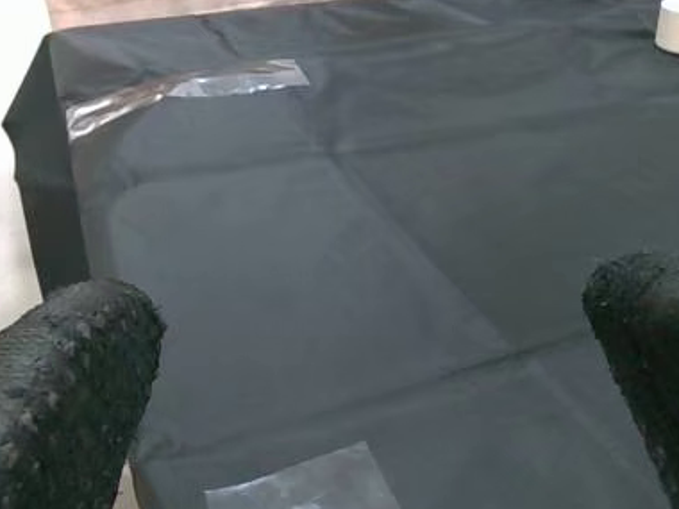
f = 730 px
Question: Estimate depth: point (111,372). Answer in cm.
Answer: It's about 8.5 centimeters away.

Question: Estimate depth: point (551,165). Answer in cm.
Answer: It's about 42.3 centimeters away.

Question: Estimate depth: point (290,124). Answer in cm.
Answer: It's about 47.5 centimeters away.

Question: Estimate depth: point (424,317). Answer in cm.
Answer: It's about 30.9 centimeters away.

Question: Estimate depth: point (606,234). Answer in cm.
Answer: It's about 36.1 centimeters away.

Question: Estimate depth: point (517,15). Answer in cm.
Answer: It's about 69.8 centimeters away.

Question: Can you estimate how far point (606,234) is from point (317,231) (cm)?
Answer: About 14.4 centimeters.

